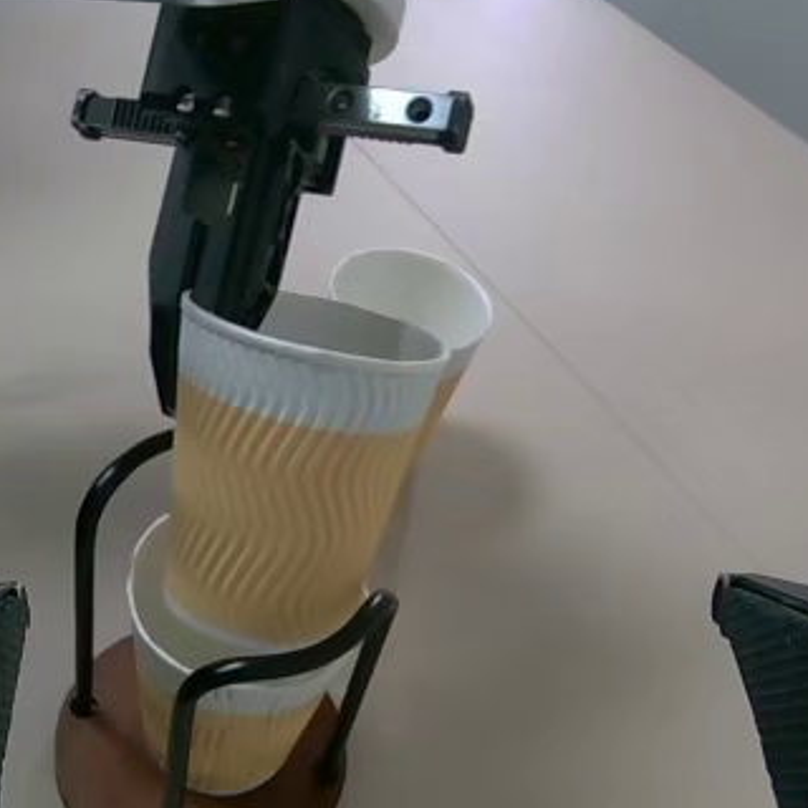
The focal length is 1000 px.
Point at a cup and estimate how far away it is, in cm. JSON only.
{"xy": [304, 410], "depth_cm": 22.8}
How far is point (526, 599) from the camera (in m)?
0.433
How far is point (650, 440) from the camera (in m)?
0.520
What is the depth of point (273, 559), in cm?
25.7
